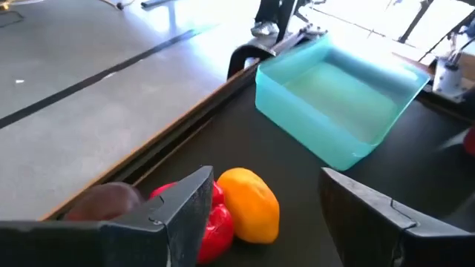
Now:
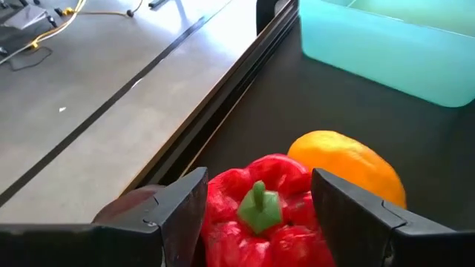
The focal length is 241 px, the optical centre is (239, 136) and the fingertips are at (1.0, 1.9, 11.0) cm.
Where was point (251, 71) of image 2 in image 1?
[213, 110]
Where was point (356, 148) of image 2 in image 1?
[257, 184]
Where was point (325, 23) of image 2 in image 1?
[269, 91]
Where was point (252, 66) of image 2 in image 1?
[215, 106]
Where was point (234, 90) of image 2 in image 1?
[197, 122]
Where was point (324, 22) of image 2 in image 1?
[269, 91]
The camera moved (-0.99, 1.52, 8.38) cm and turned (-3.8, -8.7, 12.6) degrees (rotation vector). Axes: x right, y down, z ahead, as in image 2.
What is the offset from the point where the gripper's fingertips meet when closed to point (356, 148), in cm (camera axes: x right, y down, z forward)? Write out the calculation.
Same point in image 1: (257, 184)
Lens distortion: small
With the camera's turn undone = (257, 184) rotated by (3.8, 8.7, -12.6) degrees = (302, 160)
Parallax in x = 302 − 356 = -54 px
Pixels from centre = 302 − 239 = 63 px
Depth = (focal length × move right − pixels from centre × move ahead) / parallax = (241 × (-0.99) − 63 × 8.38) / (-54) = (-238.59 − 527.94) / (-54) = -766.53 / (-54) = 14.2 cm
Right of the camera = (x − centre x) × depth / focal length = (356 − 239) × 14.2 / 241 = 6.9 cm
Down from the camera = (y − centre y) × depth / focal length = (148 − 136) × 14.2 / 241 = 0.7 cm
Offset = (right, down, depth) − fingertips = (6.9, 0.7, 14.2) − (1.0, 1.9, 11.0) = (5.9, -1.2, 3.2) cm
Between the fingers? no
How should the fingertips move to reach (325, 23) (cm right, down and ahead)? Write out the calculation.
Same point in image 1: (269, 91)
Lens distortion: small
With the camera's turn undone = (269, 91) rotated by (3.8, 8.7, -12.6) degrees = (295, 63)
Parallax in y = 63 − 23 = 40 px
Pixels from centre = 63 − 136 = -73 px
Depth = (focal length × move down − pixels from centre × move ahead) / parallax = (241 × 1.52 − (-73) × 8.38) / 40 = (366.32 − (-611.74)) / 40 = 978.06 / 40 = 24.5 cm
Right of the camera = (x − centre x) × depth / focal length = (325 − 239) × 24.5 / 241 = 8.7 cm
Down from the camera = (y − centre y) × depth / focal length = (23 − 136) × 24.5 / 241 = -11.5 cm
Offset = (right, down, depth) − fingertips = (8.7, -11.5, 24.5) − (1.0, 1.9, 11.0) = (7.7, -13.4, 13.5) cm
Between the fingers? no
